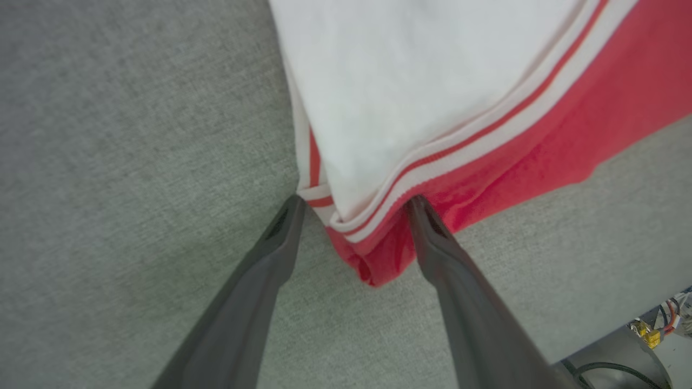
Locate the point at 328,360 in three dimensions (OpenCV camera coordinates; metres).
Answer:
(-0.008, 0.082, 0.120)

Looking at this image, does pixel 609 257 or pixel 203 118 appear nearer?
pixel 203 118

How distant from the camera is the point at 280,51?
0.256ft

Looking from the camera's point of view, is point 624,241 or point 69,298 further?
point 624,241

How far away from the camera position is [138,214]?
0.287 feet

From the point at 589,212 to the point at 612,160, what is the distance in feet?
0.079

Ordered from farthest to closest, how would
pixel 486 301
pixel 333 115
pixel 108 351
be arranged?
pixel 108 351
pixel 333 115
pixel 486 301

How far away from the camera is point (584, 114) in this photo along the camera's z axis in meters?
0.094

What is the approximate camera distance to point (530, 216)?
108 mm

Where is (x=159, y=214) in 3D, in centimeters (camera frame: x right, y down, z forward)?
(-6.4, 1.0, 8.8)

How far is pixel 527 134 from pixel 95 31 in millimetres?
139

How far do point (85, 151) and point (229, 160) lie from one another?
1.77 inches

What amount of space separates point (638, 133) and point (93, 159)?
0.199m

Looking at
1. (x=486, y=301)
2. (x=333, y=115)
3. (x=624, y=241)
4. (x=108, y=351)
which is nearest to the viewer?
(x=486, y=301)

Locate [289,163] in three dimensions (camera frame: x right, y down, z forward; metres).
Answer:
(-0.019, -0.007, 0.088)

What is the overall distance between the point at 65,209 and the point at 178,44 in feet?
0.225

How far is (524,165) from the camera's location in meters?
0.098

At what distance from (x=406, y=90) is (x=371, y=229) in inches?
1.89

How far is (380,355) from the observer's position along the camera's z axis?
0.124 meters

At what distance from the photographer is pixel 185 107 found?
0.079 meters

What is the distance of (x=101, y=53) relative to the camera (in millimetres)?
73

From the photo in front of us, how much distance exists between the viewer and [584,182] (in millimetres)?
107
